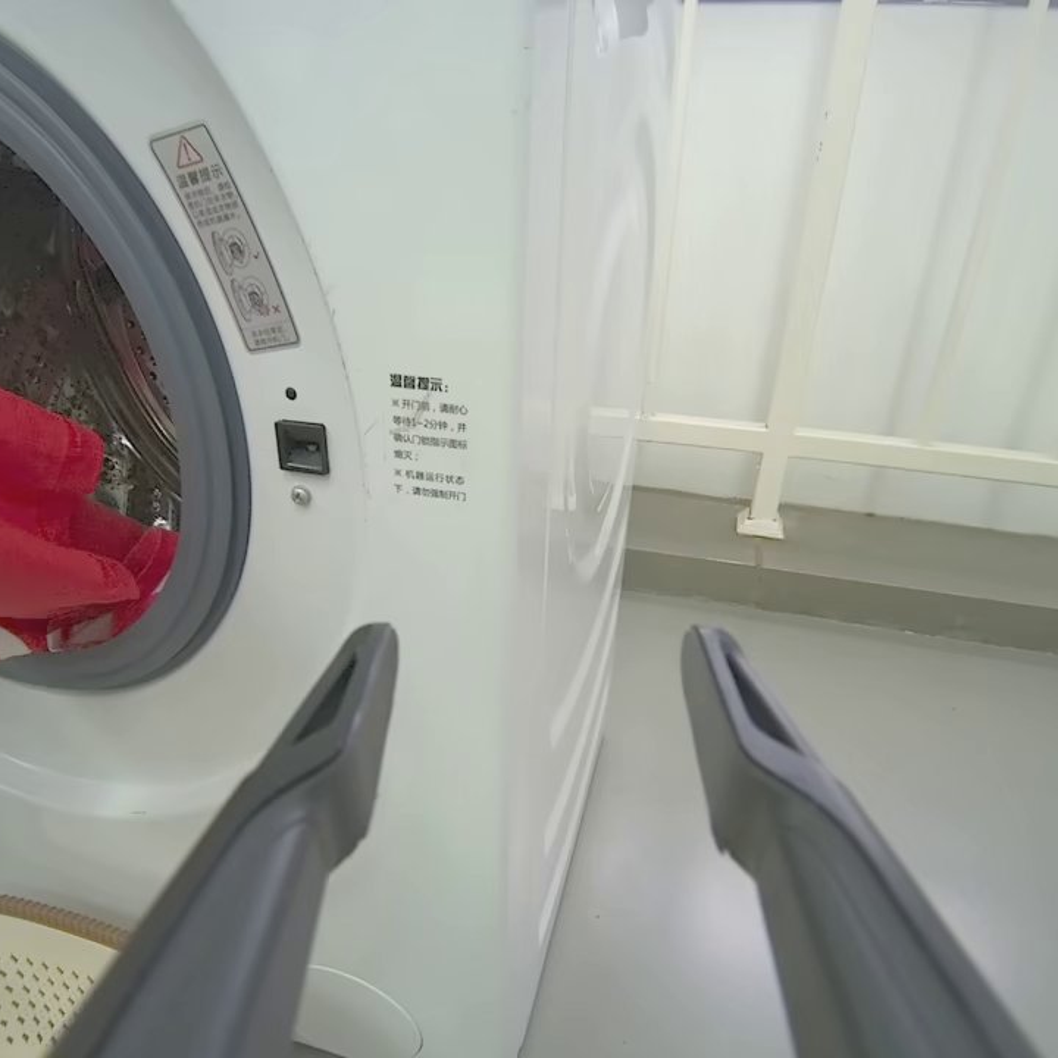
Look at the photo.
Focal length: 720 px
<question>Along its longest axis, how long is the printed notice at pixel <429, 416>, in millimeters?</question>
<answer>47 mm</answer>
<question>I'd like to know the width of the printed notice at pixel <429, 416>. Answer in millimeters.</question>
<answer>32 mm</answer>
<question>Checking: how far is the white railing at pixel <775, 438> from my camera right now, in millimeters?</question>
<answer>1172 mm</answer>
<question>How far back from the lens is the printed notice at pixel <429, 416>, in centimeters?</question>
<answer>26.5 cm</answer>
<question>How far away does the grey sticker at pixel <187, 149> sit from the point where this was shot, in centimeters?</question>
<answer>26.3 cm</answer>
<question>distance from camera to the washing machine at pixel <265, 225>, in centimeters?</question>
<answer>26.7 cm</answer>
